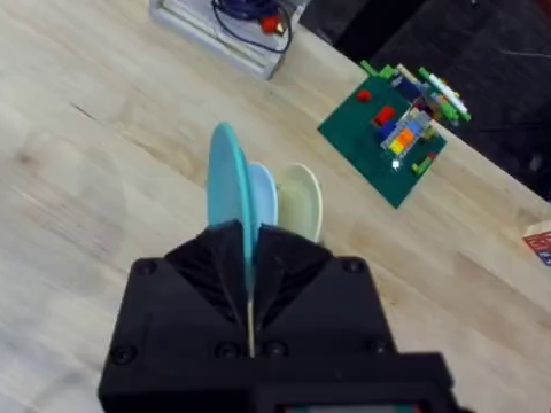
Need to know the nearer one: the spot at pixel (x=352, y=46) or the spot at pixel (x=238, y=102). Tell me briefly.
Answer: The nearer one is the spot at pixel (x=238, y=102).
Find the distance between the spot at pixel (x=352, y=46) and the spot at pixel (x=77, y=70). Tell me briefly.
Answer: approx 131.7 cm
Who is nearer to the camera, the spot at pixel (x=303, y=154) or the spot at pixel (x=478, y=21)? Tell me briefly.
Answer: The spot at pixel (x=303, y=154), I think.
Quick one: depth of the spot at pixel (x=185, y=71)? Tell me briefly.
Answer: 54.3 cm.
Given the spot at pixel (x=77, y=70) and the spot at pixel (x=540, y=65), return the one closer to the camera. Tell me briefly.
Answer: Looks like the spot at pixel (x=77, y=70).
